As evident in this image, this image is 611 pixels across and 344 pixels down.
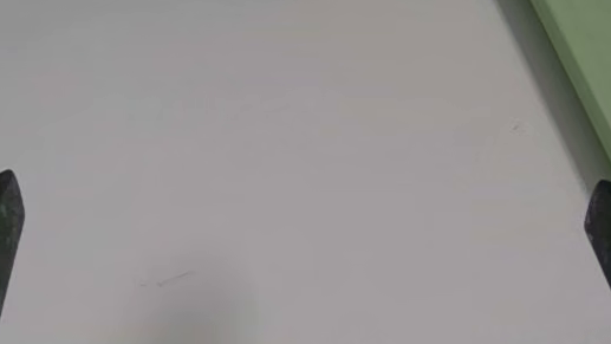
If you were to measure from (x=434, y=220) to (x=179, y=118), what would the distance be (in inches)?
3.56

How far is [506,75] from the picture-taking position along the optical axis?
0.279m

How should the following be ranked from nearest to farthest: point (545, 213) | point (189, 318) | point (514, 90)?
point (189, 318) < point (545, 213) < point (514, 90)

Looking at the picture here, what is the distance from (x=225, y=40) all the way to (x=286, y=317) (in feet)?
0.338

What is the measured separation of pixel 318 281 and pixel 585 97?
4.46 inches

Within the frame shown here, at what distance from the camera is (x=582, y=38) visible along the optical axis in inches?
11.28

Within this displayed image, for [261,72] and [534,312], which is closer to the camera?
[534,312]

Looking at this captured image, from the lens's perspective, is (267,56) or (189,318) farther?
(267,56)

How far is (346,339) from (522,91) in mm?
112

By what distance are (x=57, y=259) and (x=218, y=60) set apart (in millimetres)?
89

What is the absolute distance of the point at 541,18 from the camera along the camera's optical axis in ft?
0.935

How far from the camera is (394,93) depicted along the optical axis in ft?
0.885

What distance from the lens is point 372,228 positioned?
0.245m

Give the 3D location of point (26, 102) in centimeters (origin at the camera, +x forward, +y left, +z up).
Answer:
(25.2, 9.4, 2.3)

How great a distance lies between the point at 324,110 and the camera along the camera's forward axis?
0.264 metres

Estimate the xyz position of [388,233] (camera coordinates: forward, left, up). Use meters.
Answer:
(0.245, -0.026, -0.020)

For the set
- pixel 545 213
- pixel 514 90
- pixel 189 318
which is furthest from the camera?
pixel 514 90

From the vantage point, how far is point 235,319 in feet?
0.742

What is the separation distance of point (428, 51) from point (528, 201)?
0.065 m

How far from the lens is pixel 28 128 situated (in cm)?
24.8

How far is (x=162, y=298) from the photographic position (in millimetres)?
226

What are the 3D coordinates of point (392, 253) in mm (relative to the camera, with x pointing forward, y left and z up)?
(242, -27, -26)
